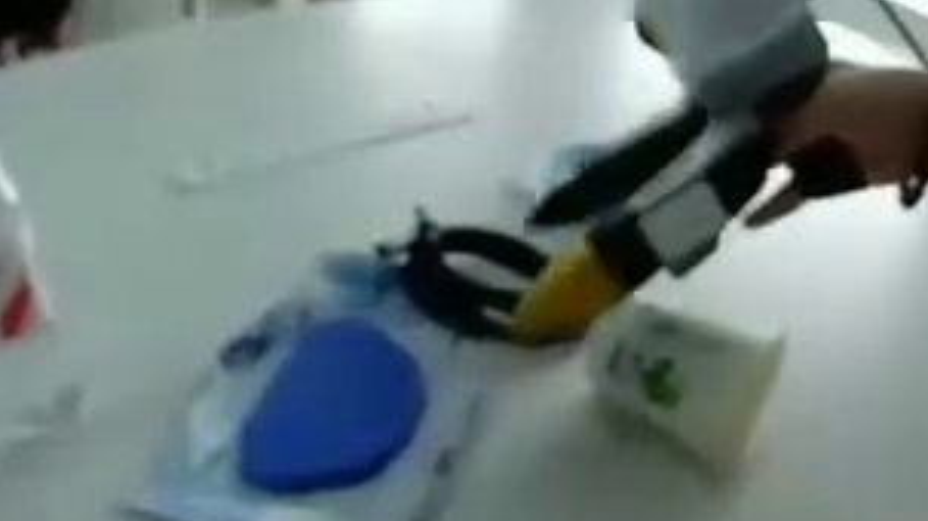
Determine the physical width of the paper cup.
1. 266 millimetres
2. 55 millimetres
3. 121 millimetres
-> 2. 55 millimetres
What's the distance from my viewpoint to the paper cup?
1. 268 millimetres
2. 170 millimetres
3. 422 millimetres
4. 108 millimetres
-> 1. 268 millimetres
